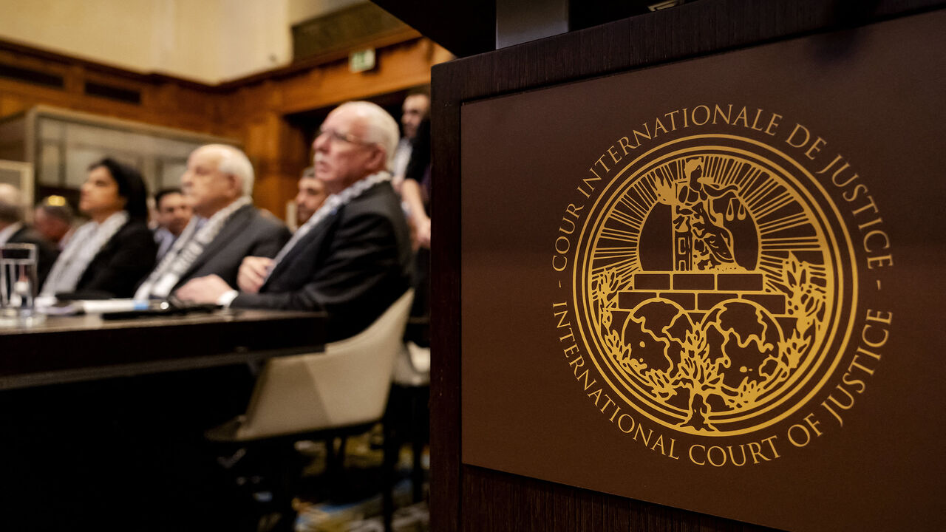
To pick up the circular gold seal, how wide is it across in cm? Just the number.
26
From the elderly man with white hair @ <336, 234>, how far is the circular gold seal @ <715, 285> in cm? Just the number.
135
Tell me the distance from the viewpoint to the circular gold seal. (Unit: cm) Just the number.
71
